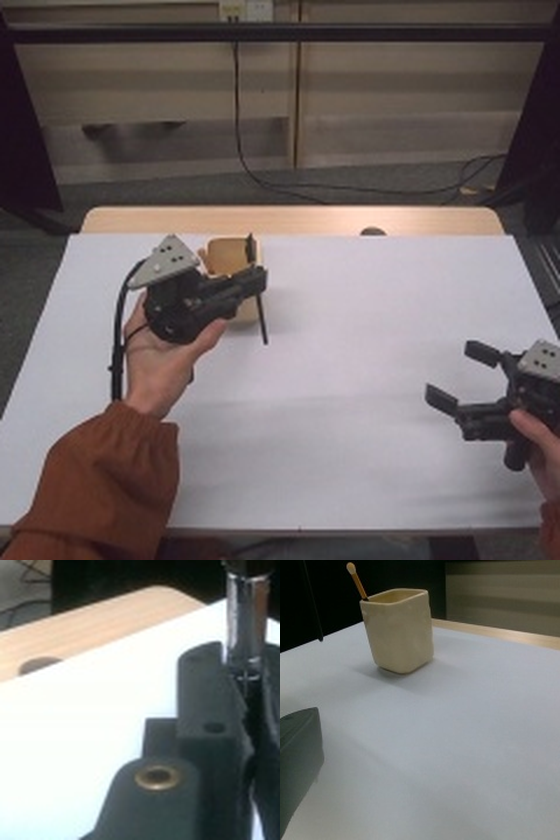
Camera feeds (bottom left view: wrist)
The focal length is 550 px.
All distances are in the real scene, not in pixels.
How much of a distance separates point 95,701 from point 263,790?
365 mm

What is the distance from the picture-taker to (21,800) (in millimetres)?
356

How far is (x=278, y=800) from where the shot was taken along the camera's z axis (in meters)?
0.080

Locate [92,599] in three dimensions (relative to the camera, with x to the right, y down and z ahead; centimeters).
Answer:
(-13.2, -28.8, 157.1)

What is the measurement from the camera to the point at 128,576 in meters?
1.562

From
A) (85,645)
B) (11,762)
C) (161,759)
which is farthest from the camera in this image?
(85,645)

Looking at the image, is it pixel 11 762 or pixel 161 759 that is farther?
pixel 11 762

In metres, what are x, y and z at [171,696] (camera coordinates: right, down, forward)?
(0.027, -0.004, 0.467)

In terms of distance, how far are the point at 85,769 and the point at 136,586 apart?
123.7 cm

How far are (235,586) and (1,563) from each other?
2033 millimetres

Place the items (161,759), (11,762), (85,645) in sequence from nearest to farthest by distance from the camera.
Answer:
(161,759), (11,762), (85,645)

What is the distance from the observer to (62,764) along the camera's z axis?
385 mm

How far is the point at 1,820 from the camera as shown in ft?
1.116

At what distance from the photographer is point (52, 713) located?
1.405 feet

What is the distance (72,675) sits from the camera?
18.66 inches

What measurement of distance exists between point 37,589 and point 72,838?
6.062ft

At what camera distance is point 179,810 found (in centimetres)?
6.5

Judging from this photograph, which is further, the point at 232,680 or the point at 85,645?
the point at 85,645

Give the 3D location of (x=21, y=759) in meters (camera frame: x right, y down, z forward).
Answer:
(-0.079, 0.039, 0.385)

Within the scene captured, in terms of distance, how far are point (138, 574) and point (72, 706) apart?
1.148 m

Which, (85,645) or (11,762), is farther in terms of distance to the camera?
(85,645)

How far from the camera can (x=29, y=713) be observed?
0.425 metres

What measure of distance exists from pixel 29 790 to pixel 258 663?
0.291 m
